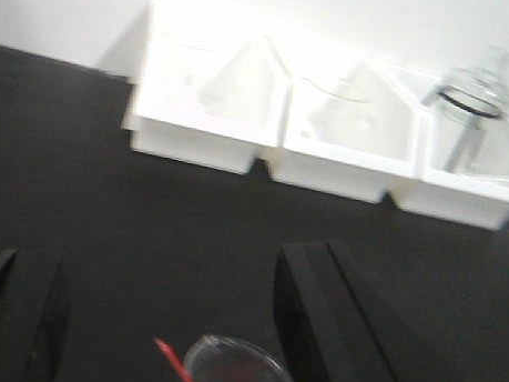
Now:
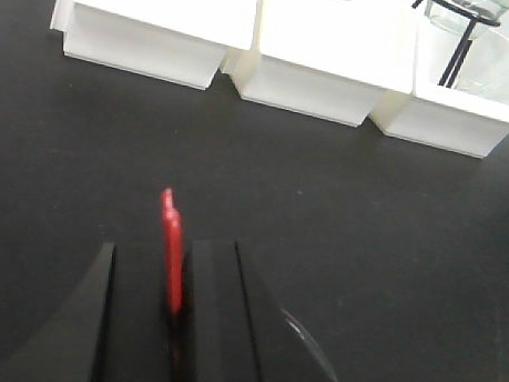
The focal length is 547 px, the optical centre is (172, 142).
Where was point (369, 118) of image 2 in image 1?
[385, 194]
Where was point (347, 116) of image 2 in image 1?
[364, 194]
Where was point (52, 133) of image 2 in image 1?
[123, 217]
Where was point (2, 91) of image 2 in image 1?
[90, 184]
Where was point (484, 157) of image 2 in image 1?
[493, 229]
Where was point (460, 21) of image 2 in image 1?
[466, 115]
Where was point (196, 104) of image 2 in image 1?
[236, 188]
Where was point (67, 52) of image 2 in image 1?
[135, 148]
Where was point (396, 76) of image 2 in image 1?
[403, 164]
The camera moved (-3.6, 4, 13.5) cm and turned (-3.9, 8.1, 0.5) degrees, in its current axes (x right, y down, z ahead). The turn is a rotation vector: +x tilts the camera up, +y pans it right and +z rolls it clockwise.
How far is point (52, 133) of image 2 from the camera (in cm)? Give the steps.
Same point in image 1: (123, 217)
Lens distortion: small
Corrected for the turn = (123, 217) rotated by (3.9, -8.1, -0.5) degrees = (45, 181)
Parallax in y = 181 - 133 = 48 px
Pixels from centre = 181 - 142 = 39 px
Depth = (focal length × move down - pixels from centre × move ahead) / parallax = (547 × 4 - 39 × 13.5) / 48 = (2188 - 526.5) / 48 = 1661.5 / 48 = 34.6 cm
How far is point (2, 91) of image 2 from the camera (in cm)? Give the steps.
Same point in image 1: (90, 184)
Lens distortion: small
Corrected for the turn = (90, 184) rotated by (3.9, -8.1, -0.5) degrees = (9, 148)
Parallax in y = 148 - 91 = 57 px
Pixels from centre = 148 - 142 = 6 px
Depth = (focal length × move down - pixels from centre × move ahead) / parallax = (547 × 4 - 6 × 13.5) / 57 = (2188 - 81) / 57 = 2107 / 57 = 37.0 cm
